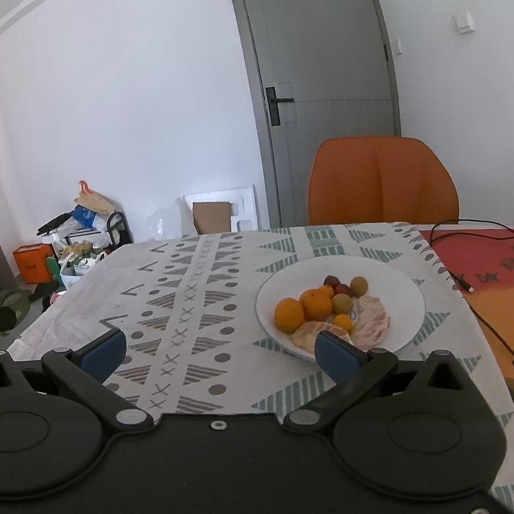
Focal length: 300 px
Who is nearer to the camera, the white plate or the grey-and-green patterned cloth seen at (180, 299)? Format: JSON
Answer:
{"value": "white plate"}
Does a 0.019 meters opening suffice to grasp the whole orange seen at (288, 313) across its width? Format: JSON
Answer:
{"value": false}
